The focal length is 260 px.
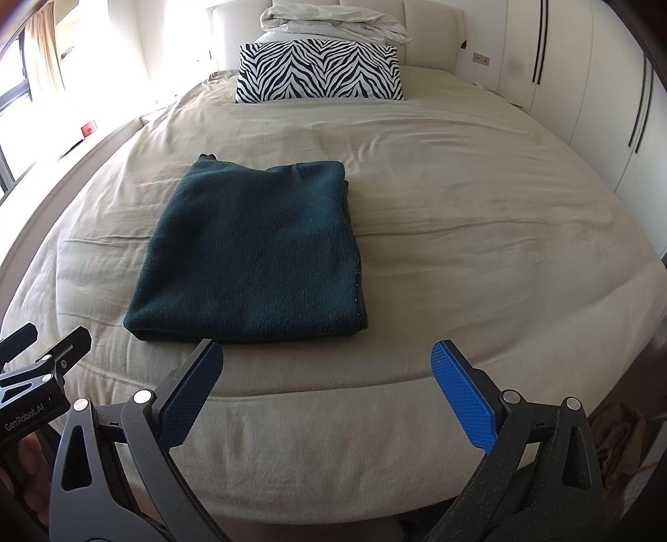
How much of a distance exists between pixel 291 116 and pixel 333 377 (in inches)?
29.28

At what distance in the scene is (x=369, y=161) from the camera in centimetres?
47.7

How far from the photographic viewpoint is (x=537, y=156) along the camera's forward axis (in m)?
0.588

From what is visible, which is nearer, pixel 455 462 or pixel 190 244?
pixel 455 462

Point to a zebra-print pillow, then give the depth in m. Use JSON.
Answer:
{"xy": [318, 71], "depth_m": 0.748}

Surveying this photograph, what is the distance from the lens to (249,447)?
0.173 metres

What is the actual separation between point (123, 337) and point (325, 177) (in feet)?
1.145

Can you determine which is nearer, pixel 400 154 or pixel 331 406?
pixel 331 406

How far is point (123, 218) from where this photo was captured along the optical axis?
1.287ft

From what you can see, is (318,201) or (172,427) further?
(318,201)

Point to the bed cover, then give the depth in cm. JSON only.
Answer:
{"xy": [480, 208], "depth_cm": 38.1}

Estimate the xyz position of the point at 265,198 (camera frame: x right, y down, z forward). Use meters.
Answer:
(-0.078, -0.089, 0.314)

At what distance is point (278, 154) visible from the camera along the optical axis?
1.671 ft

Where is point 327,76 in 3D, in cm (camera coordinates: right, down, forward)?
(0.2, -70.4, 76.0)

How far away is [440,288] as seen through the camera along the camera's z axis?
0.904 feet

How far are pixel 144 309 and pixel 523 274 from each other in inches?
18.19

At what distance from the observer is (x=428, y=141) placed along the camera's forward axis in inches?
21.91

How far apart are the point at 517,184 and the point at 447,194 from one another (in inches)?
9.46

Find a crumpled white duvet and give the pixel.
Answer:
(333,23)

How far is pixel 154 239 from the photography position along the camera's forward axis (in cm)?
25.2
